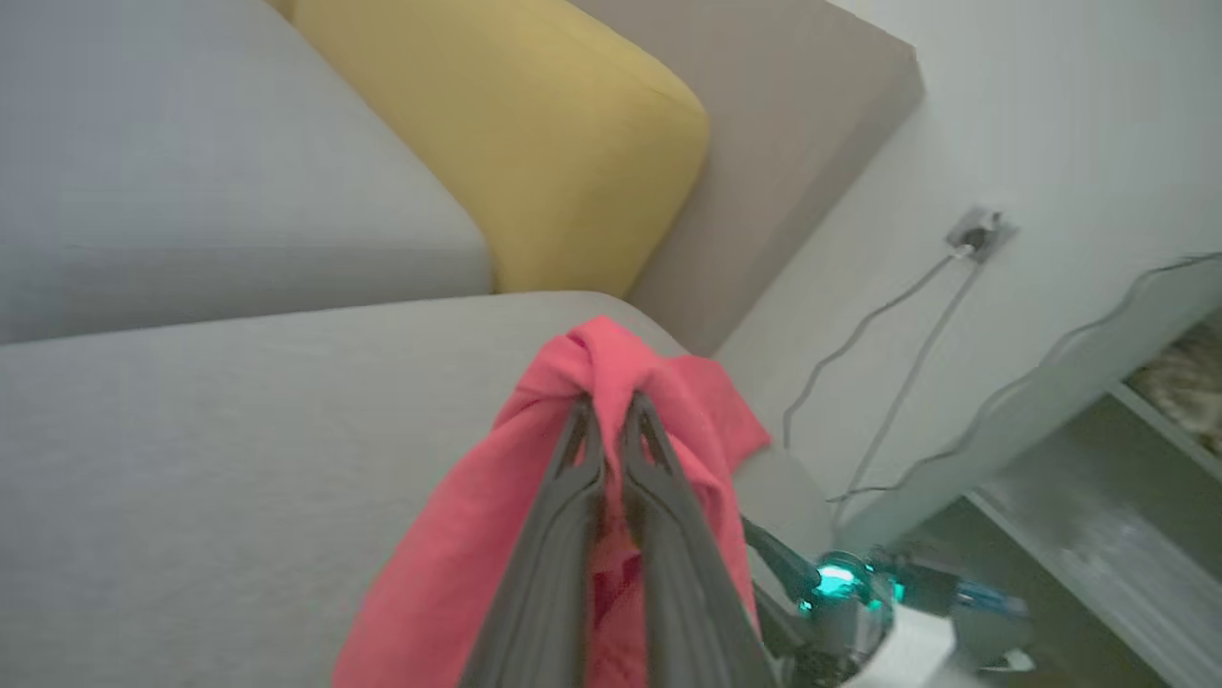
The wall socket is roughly 0.084 m across.
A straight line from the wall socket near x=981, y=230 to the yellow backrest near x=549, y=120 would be 0.757 m long.
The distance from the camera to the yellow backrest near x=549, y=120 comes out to 0.732 m.
